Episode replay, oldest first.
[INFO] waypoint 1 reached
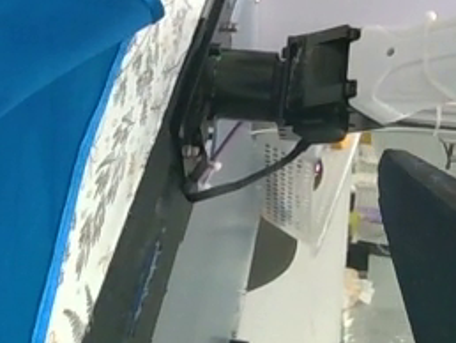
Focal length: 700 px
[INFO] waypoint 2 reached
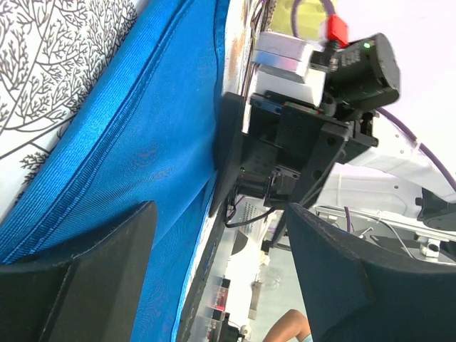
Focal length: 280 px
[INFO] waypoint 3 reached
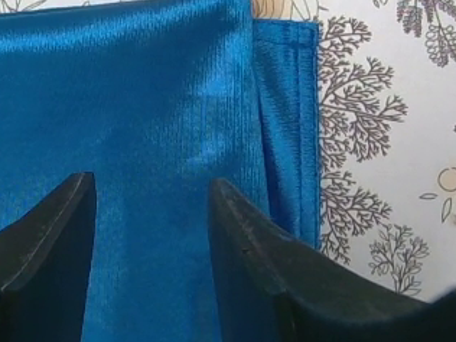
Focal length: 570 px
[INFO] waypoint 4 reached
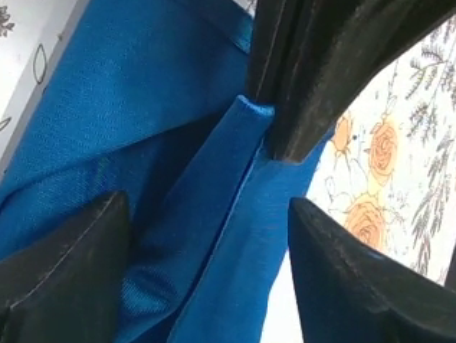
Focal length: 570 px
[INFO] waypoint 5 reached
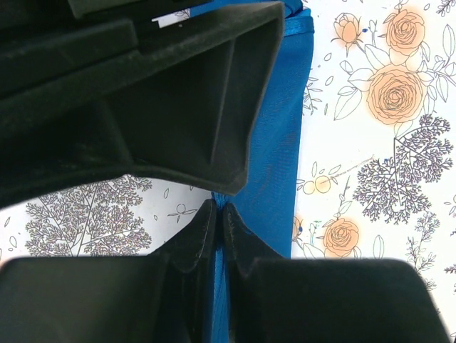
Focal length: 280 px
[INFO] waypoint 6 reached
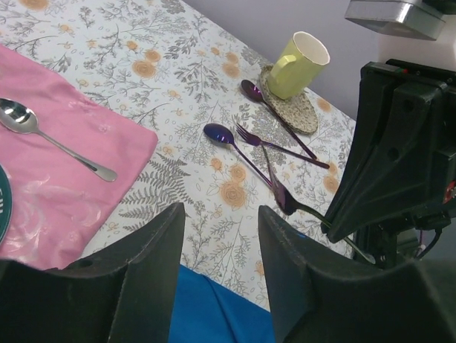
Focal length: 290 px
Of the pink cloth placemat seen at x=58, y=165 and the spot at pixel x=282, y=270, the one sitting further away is the pink cloth placemat seen at x=58, y=165.
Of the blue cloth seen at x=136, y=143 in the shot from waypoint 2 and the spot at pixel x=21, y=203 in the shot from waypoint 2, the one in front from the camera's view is the spot at pixel x=21, y=203 in the shot from waypoint 2.
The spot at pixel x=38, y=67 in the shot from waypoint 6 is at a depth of 0.4 meters.
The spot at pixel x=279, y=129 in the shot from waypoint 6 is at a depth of 0.6 meters.
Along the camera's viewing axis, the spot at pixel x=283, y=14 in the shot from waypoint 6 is 0.6 meters out.
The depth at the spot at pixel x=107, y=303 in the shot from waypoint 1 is 0.4 meters.
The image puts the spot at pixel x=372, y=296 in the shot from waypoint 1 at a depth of 2.8 meters.
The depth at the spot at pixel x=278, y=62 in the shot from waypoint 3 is 0.2 meters.
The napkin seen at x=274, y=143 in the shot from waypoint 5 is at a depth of 0.2 meters.
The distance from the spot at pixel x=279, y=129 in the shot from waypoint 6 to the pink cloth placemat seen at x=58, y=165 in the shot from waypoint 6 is 0.4 meters.
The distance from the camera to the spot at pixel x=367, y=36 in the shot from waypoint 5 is 0.2 meters.
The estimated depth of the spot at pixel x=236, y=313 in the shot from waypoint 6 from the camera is 0.3 meters.
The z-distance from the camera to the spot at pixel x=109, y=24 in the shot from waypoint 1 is 0.3 meters.
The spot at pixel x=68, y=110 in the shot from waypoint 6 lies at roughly 0.4 meters from the camera.
